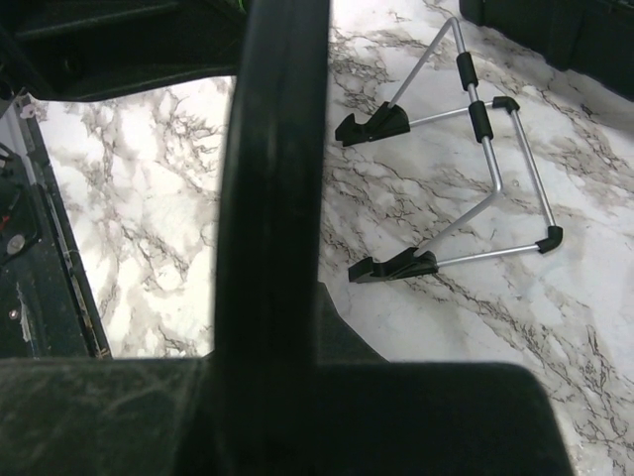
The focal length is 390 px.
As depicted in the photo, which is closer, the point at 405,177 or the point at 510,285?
the point at 510,285

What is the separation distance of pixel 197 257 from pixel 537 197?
1.092 ft

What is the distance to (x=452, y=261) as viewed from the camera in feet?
1.077

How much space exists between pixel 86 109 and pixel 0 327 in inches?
13.30

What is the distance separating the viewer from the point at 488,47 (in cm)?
40.0

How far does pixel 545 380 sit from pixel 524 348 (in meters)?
0.025

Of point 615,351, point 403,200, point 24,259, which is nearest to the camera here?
point 615,351

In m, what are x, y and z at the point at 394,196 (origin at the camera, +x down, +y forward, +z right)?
(-0.041, 0.370, 0.071)

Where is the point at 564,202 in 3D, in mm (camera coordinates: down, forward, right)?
(-31, 317, 201)

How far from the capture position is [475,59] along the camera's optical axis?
15.75 inches

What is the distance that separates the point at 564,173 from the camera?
0.326 meters

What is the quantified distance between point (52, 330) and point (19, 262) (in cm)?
13.3

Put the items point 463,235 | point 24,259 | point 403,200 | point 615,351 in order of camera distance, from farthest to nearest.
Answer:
point 24,259 > point 403,200 > point 463,235 > point 615,351

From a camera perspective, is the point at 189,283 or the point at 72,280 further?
the point at 72,280

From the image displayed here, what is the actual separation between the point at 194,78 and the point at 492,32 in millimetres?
390

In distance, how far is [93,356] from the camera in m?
0.415

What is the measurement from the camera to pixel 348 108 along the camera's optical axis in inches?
16.92

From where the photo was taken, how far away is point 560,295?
11.52 inches

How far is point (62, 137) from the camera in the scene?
592 mm

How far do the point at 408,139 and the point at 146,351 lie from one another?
342 millimetres

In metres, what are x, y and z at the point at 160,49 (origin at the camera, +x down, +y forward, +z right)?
(-0.061, 0.124, -0.051)

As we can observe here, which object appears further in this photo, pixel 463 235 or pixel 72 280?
pixel 72 280

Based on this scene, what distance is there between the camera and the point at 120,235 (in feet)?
1.541
